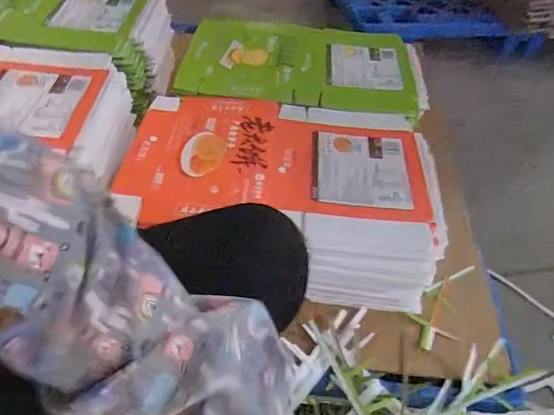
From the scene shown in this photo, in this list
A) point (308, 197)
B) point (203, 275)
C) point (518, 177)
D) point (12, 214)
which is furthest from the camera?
point (518, 177)

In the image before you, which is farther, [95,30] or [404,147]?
[95,30]

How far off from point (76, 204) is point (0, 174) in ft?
0.138

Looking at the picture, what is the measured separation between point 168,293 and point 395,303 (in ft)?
1.349

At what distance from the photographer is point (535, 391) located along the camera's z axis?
0.713 meters

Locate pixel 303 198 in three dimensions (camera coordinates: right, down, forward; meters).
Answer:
(0.038, -0.013, 0.616)

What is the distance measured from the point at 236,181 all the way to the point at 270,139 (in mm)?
103

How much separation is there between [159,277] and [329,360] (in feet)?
1.182

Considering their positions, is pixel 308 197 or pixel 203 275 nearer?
pixel 203 275

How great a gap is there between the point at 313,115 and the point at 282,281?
0.371 metres

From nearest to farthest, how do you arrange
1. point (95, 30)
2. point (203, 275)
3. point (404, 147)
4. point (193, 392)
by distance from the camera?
point (193, 392) < point (203, 275) < point (404, 147) < point (95, 30)

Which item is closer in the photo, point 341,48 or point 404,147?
point 404,147

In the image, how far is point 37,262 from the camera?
0.739 ft

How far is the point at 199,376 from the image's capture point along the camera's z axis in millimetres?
288

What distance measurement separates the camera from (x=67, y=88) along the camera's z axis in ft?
2.318

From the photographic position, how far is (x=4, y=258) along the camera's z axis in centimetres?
21.6

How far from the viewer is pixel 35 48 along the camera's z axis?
76.0 cm

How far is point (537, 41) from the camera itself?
4.177 ft

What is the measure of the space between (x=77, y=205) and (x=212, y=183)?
0.377m

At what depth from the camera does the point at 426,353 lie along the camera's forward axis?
24.06 inches

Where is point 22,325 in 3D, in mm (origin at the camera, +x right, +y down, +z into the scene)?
(-161, 75, 272)

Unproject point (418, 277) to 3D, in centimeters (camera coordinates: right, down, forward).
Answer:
(19.1, 9.4, 58.6)

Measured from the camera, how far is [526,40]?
50.23 inches
